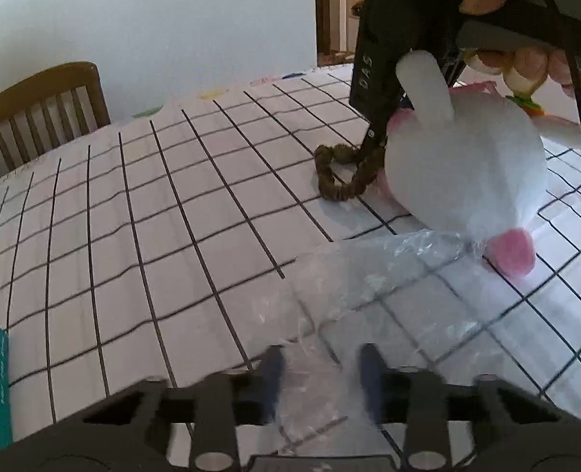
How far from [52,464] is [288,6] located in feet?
4.174

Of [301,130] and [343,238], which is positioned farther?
[301,130]

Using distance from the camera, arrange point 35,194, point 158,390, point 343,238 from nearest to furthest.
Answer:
point 158,390 < point 343,238 < point 35,194

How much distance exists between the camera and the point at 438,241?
8.35 inches

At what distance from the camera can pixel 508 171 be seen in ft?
0.548

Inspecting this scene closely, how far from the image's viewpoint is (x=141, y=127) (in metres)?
0.370

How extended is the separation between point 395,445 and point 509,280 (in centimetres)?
12.0

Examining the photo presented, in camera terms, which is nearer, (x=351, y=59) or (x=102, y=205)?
(x=102, y=205)

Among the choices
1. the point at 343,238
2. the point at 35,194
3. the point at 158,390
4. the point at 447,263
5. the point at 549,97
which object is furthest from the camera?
the point at 549,97

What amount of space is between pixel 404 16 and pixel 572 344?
195 mm

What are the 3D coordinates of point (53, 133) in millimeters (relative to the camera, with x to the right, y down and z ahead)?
(-660, -296, 825)

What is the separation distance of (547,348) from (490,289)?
0.159ft

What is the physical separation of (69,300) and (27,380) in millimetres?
60

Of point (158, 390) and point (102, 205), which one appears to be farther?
point (102, 205)

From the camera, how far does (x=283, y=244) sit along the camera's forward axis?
0.222 m

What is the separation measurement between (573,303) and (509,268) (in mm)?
51

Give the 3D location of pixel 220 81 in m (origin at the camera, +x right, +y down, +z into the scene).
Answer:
(-0.234, -0.501, 1.094)

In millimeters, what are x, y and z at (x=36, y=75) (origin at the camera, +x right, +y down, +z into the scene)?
(-654, -422, 694)

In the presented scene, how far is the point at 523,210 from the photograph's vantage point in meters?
0.175

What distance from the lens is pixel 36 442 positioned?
51 mm

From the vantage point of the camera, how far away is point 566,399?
0.416ft

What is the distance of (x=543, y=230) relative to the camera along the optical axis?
0.699 ft

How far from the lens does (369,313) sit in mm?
180
